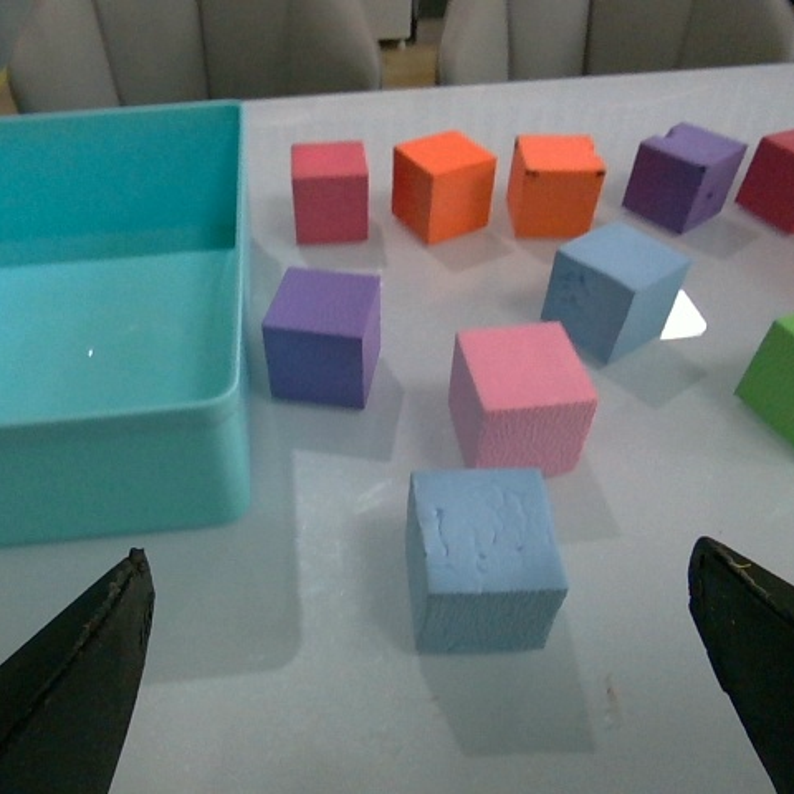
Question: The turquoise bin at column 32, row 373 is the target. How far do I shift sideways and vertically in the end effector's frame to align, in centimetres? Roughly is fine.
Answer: It's 22 cm to the left and 13 cm down.

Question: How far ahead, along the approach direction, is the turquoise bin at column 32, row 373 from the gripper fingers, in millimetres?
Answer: The turquoise bin at column 32, row 373: 317 mm.

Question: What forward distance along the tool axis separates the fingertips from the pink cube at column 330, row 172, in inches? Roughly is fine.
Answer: 17 in in the pointing direction.

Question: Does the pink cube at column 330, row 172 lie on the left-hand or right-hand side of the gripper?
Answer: Should be left.

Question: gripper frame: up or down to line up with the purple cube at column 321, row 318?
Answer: In the gripper frame, pointing straight at the purple cube at column 321, row 318 requires the gripper to move down.

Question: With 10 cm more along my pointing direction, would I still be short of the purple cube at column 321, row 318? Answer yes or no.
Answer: yes

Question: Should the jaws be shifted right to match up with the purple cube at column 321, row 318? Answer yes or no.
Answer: no

